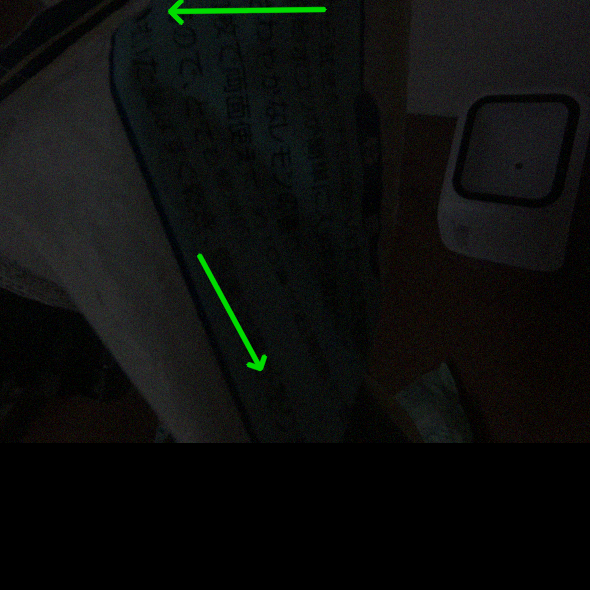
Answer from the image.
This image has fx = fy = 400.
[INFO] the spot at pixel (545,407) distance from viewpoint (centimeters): 28.8
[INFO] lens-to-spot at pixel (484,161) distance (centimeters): 32.0
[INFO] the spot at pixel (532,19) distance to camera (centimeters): 30.8
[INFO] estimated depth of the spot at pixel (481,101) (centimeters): 33.0
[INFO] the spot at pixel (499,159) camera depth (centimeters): 31.4
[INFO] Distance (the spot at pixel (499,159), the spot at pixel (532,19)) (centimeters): 10.6
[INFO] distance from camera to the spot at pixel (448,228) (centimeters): 34.1
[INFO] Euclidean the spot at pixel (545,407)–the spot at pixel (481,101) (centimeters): 23.1
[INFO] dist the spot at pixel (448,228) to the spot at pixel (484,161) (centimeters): 6.0
